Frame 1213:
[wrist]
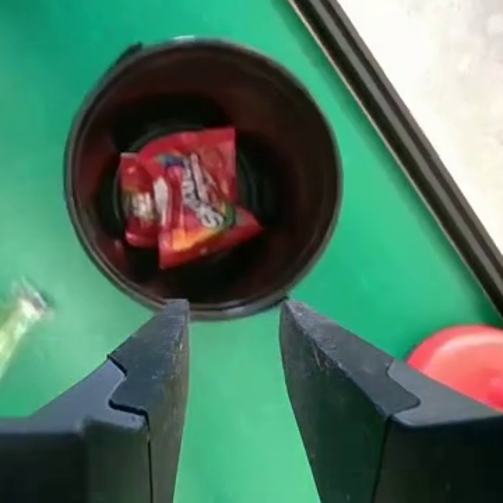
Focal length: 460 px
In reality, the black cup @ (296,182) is 5.8 inches wide.
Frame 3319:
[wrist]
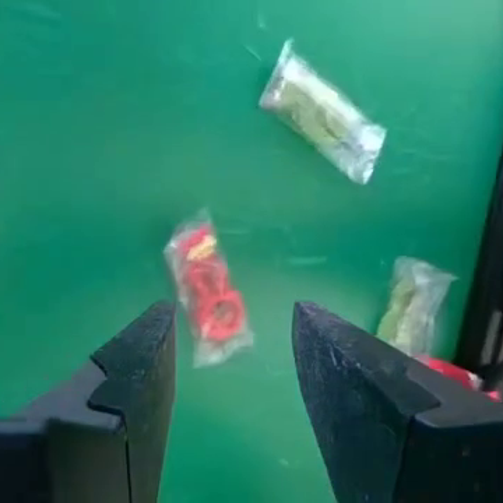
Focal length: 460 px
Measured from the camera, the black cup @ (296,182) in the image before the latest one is 11.5 inches away.
